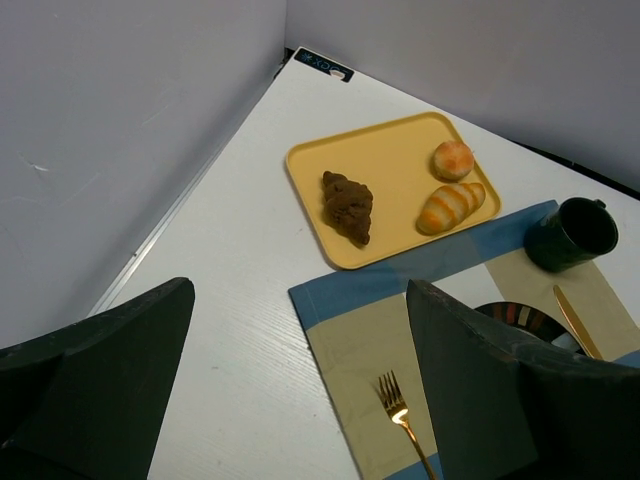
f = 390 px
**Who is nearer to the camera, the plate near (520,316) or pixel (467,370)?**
pixel (467,370)

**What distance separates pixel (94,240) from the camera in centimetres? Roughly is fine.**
47

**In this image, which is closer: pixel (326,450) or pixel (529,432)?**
pixel (529,432)

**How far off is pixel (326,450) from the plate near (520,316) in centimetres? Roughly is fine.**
32

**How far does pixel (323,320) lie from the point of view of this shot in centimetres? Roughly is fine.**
52

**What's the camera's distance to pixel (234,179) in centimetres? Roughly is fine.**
60

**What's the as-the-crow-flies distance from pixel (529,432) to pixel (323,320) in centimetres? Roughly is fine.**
46

